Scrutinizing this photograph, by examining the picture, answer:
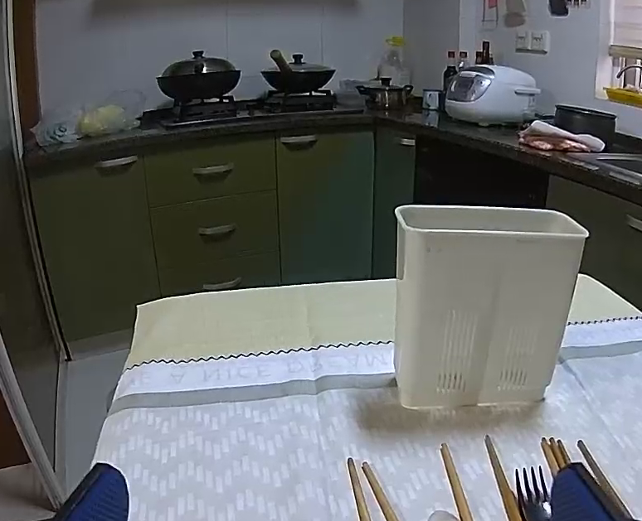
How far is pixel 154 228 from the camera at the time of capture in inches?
68.81

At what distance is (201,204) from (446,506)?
63.21 inches

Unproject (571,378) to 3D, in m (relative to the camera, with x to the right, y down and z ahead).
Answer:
(0.241, 0.108, 0.438)

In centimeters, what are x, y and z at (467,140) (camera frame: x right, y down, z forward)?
(42.5, -36.2, 143.6)

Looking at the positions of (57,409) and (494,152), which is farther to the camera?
(57,409)

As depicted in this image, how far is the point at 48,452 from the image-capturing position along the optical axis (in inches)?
46.75

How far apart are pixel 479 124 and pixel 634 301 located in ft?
2.850

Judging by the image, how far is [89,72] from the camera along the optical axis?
75.92 inches

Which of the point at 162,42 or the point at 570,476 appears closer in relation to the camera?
the point at 570,476

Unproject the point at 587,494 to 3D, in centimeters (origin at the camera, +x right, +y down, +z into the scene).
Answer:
(5.3, 4.5, 8.2)

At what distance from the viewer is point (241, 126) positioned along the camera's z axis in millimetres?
1741

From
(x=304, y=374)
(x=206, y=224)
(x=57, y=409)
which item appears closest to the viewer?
(x=304, y=374)

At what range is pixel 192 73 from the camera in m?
1.756

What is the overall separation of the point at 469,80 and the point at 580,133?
44.5cm

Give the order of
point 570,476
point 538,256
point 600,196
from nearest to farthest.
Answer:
point 570,476
point 538,256
point 600,196

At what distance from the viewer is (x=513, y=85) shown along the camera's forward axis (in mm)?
1585

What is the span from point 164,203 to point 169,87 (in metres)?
0.470

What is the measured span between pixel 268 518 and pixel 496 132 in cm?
145.0

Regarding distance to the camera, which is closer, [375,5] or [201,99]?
[201,99]

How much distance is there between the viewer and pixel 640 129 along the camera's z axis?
4.674 feet

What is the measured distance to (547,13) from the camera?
1.677 meters

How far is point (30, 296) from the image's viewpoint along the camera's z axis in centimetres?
144.5

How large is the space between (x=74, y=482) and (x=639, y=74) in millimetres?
2182
